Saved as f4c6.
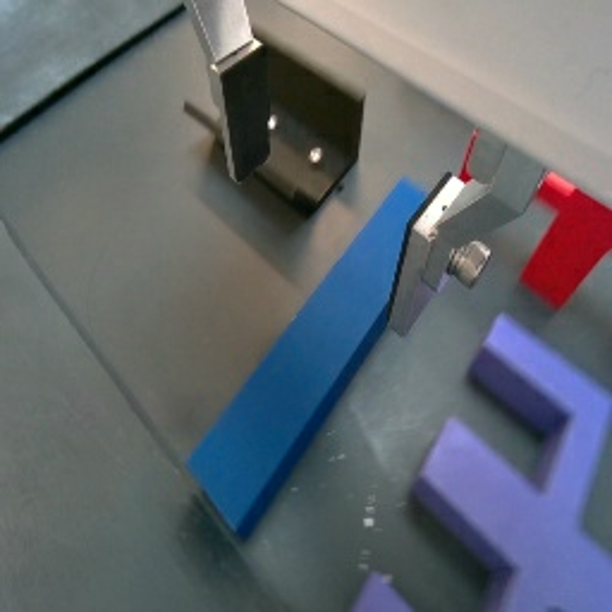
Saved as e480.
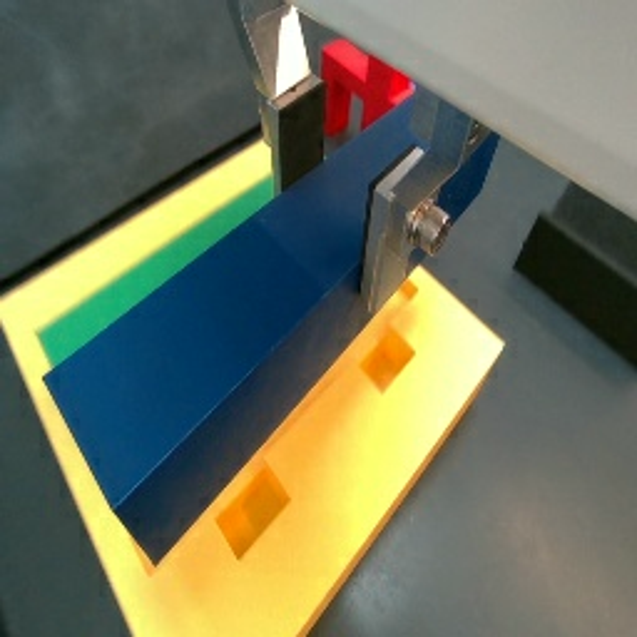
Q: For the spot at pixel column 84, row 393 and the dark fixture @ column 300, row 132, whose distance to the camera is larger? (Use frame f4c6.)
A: the dark fixture @ column 300, row 132
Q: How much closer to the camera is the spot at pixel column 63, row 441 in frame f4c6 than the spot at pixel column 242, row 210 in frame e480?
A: 2.5 inches
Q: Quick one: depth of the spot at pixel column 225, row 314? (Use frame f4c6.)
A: 10.4 inches
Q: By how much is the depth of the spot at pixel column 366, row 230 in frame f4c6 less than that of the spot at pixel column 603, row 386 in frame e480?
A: 2.2 inches
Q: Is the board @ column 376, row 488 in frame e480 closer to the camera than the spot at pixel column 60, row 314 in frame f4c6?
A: yes
